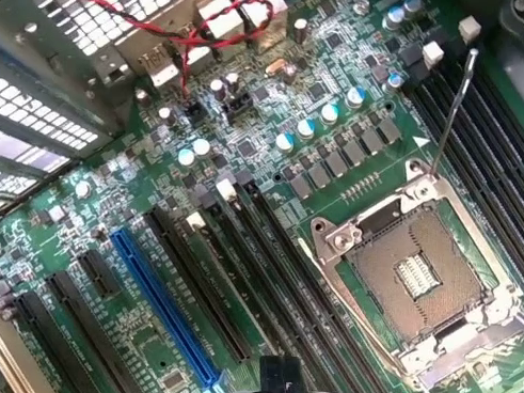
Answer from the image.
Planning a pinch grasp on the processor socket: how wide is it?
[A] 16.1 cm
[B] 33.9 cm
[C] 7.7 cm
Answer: C
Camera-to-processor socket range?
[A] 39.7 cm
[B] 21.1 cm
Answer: B
